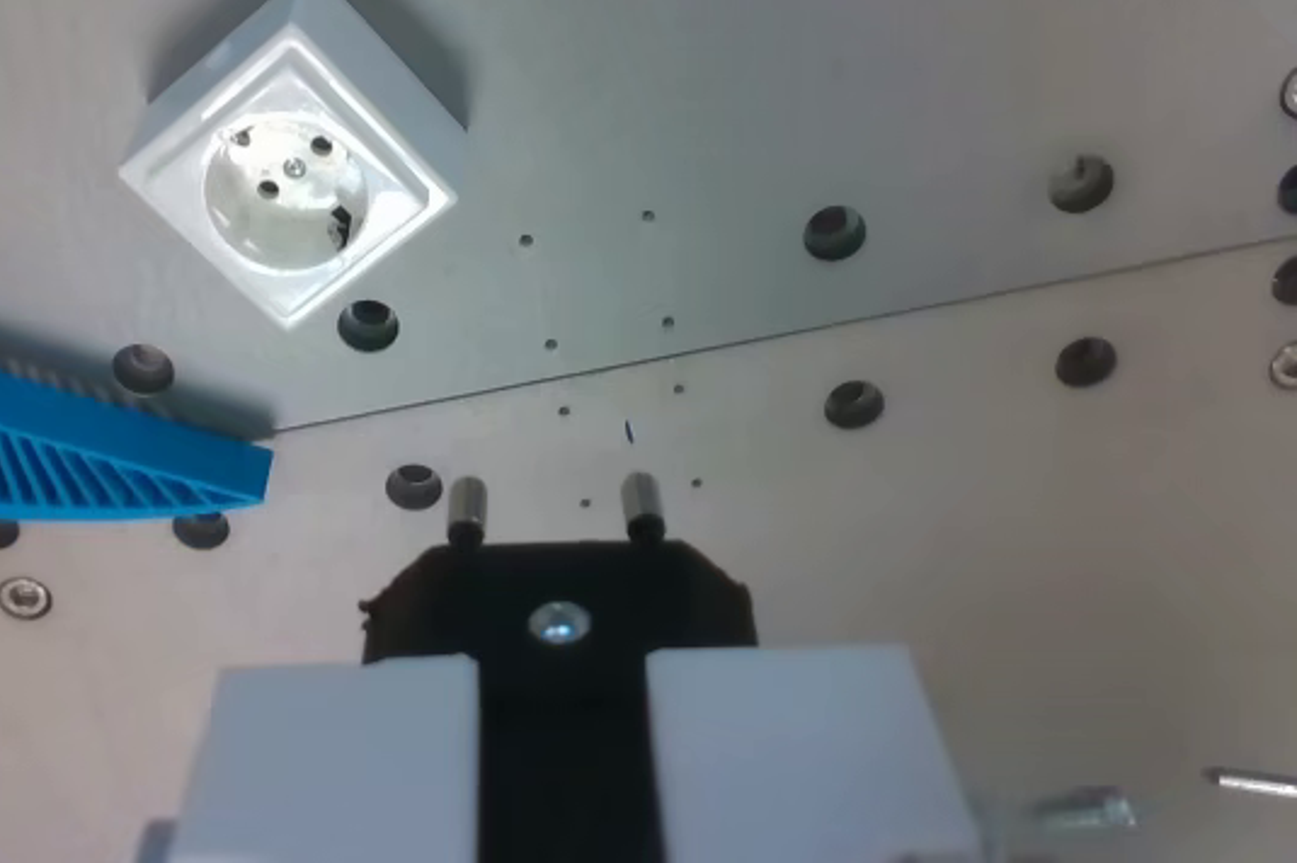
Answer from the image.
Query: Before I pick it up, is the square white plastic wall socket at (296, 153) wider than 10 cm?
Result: Nope.
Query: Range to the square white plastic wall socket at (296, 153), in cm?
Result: Approximately 37.6 cm.
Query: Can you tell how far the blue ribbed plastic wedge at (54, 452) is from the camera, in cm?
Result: Approximately 42.4 cm.
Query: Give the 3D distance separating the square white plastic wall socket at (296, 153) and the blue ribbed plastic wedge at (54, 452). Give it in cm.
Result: Approximately 12.0 cm.
